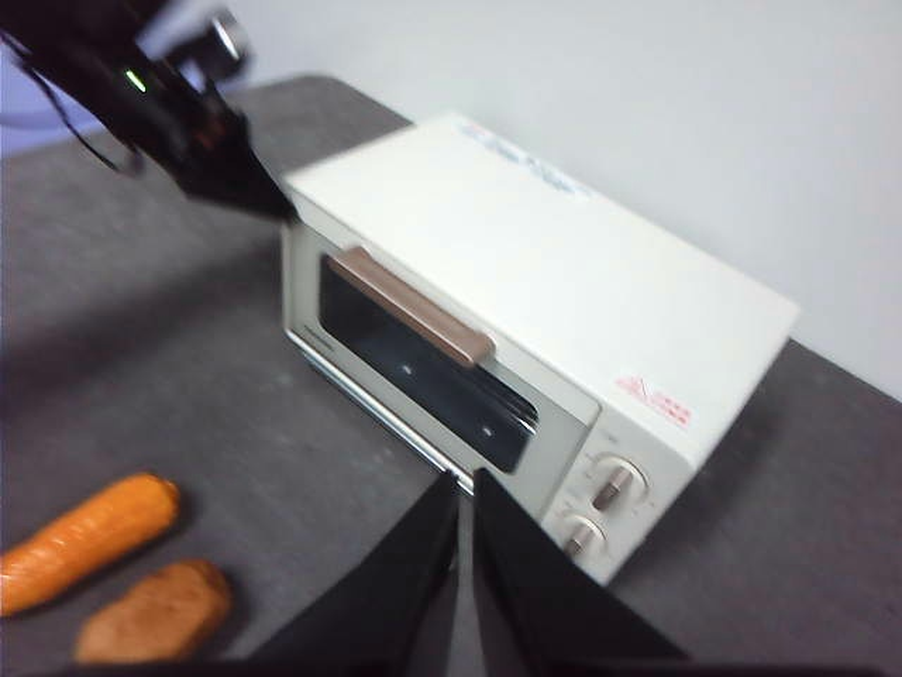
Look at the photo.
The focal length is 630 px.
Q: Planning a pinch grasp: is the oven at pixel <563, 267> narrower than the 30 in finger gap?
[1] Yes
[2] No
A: 1
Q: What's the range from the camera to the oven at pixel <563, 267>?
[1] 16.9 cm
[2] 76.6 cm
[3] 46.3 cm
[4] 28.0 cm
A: 3
